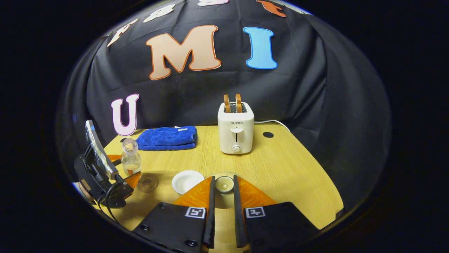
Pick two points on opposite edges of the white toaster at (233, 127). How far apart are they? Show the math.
True size ~ 11.4 cm
Endpoints: (218, 128), (253, 127)
Size in pixels = sqrt((253 - 218)**2 + (128 - 127)**2) = 35 px
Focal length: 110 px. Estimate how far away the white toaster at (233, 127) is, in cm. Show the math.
Depth = focal length * true size / size in pixels = 110 * 11.4 / 35 = 35.8 cm
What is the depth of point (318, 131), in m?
0.570
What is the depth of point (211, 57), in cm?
44.9
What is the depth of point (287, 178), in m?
0.288
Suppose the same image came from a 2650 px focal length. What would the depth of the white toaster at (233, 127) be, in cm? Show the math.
Depth = focal length * true size / size in pixels = 2650 * 11.4 / 35 = 863.1 cm
